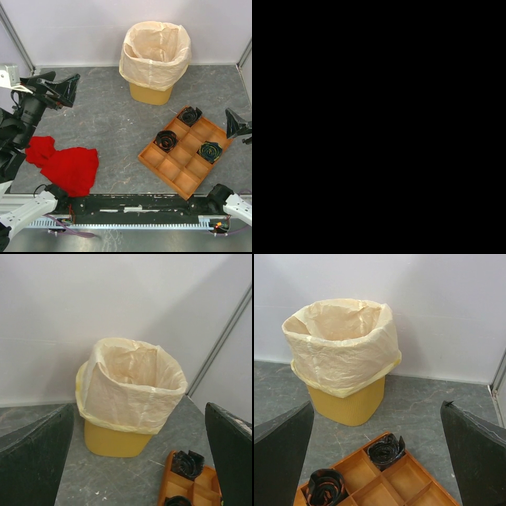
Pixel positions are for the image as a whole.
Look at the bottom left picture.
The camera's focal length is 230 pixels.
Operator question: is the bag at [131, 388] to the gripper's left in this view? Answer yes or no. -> Yes
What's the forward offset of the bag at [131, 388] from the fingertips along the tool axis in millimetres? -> Around 238 millimetres
